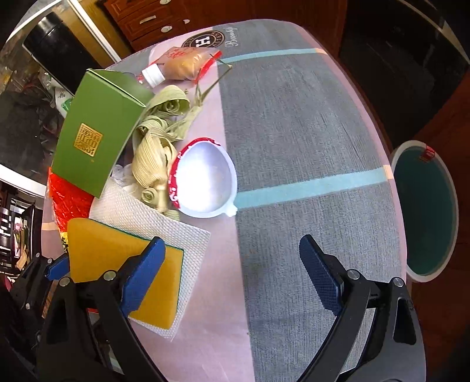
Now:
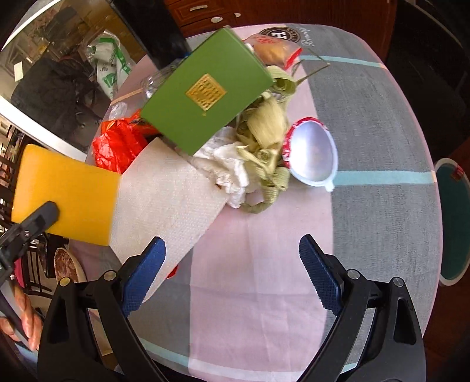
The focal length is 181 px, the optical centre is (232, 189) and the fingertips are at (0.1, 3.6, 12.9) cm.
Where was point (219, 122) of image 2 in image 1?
[108, 166]
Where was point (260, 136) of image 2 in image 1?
[138, 176]
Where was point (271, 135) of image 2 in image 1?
[148, 173]
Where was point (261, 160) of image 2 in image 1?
[146, 201]
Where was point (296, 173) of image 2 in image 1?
[185, 208]
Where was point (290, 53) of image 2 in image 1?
[204, 61]
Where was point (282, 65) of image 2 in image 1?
[192, 78]
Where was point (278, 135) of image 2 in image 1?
[155, 171]
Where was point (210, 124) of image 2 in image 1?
[100, 168]
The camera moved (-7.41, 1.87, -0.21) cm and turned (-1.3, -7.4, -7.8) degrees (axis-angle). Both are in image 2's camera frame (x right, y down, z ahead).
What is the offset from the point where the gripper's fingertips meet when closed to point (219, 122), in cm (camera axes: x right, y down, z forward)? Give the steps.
In image 1: (108, 166)
Lens distortion: too large to triangulate
Estimated depth ≈ 13.7 cm
Right of the camera ≈ -1.0 cm
Down from the camera ≈ -5.3 cm
Offset = (right, down, depth) − fingertips = (-1.0, -5.3, 13.7) − (0.1, 3.6, 12.9) = (-1.1, -8.9, 0.8) cm
Between the fingers? no
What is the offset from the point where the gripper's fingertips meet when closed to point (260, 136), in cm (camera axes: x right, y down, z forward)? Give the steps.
In image 1: (138, 176)
Lens distortion: too large to triangulate
Estimated depth ≈ 13.5 cm
Right of the camera ≈ 2.2 cm
Down from the camera ≈ -4.1 cm
Offset = (right, down, depth) − fingertips = (2.2, -4.1, 13.5) − (0.1, 3.6, 12.9) = (2.1, -7.7, 0.6) cm
Between the fingers? no
